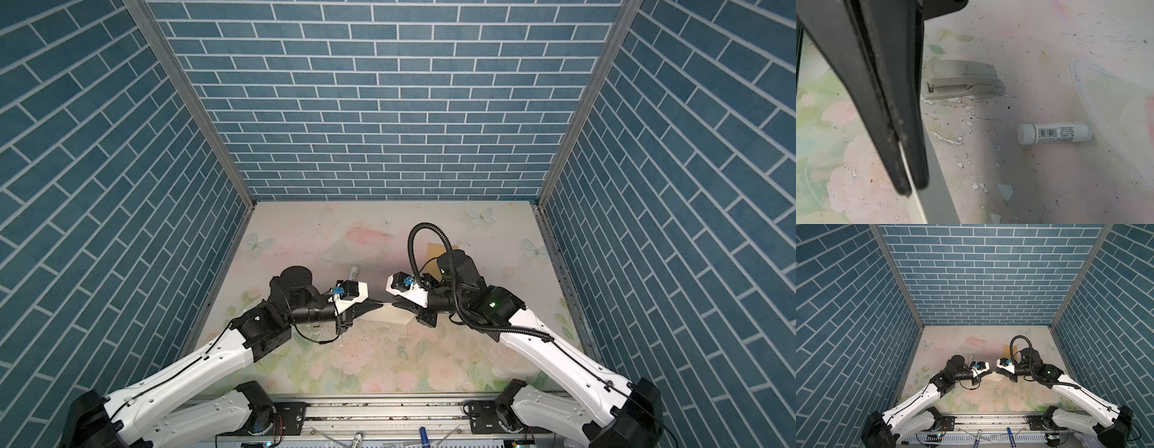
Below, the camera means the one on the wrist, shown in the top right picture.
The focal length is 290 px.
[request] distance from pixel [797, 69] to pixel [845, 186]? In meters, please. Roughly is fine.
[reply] 0.19 meters.
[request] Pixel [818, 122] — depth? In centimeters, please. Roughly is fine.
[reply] 36 centimeters.
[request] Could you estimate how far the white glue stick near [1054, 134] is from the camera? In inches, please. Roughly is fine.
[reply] 15 inches.
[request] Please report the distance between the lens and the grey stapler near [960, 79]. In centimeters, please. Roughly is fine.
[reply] 39 centimeters.
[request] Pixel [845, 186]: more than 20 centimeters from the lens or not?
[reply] Yes.
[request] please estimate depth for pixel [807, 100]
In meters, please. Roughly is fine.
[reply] 0.37 meters.
